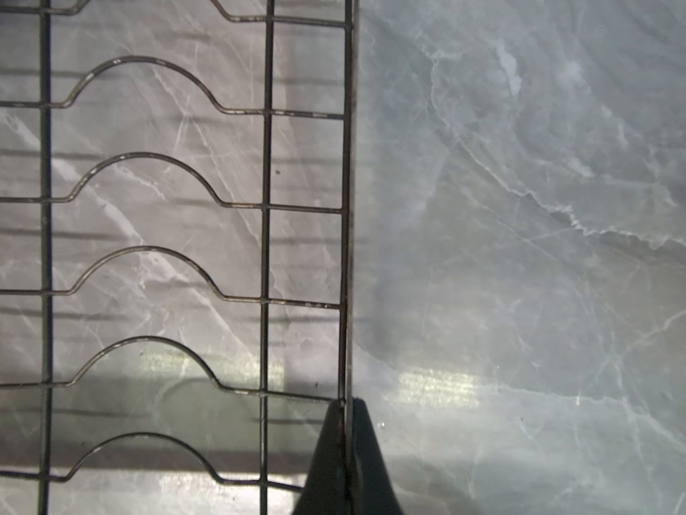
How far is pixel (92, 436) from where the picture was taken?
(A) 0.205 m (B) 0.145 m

(B)

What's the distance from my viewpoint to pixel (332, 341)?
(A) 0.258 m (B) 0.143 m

(B)

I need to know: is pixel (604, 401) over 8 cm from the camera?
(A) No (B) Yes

(B)

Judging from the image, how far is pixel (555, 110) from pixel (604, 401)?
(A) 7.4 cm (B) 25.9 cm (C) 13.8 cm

(C)

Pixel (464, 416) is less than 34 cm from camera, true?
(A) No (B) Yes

(B)

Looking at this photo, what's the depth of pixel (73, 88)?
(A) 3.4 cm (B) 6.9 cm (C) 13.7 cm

(C)

